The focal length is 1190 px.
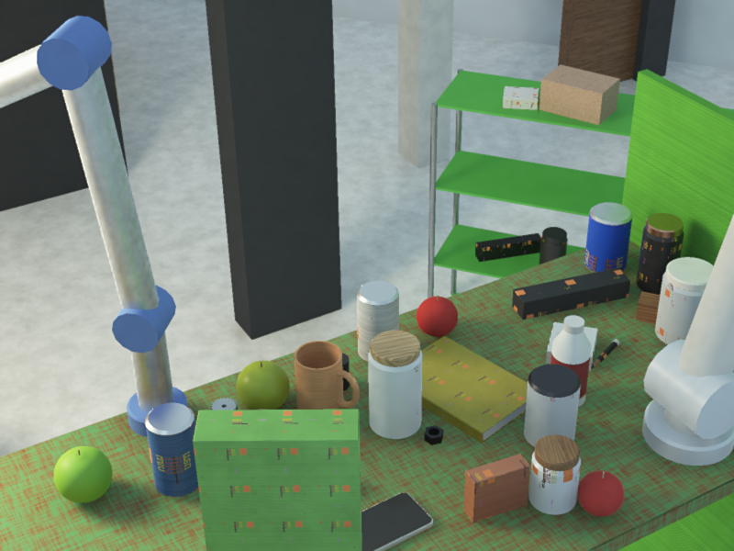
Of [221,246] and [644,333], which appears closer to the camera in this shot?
[644,333]

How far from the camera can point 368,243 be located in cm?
391.2

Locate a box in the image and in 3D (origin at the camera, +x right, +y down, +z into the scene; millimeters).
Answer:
(571,293), at (343, 30, 1992)

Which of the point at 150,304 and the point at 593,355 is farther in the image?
the point at 593,355

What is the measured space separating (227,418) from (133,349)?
1.219 ft

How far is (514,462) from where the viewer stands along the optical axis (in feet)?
5.228

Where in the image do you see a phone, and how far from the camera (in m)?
(393,522), 1.594 m

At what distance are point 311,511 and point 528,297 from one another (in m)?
0.734

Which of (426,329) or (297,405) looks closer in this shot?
(297,405)

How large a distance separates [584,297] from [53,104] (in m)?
2.550

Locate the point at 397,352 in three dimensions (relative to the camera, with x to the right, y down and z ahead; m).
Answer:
(0.043, 0.108, 1.674)

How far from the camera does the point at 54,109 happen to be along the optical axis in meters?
4.035

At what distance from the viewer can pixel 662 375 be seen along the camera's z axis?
1.679 metres

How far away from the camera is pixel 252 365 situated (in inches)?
70.12

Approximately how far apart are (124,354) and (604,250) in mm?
1784

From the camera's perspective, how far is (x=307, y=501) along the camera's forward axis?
4.481 feet

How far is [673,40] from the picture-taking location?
5054mm

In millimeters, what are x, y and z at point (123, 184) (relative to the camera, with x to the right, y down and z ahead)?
(-319, -120, 1555)

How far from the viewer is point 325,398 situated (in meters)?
1.760
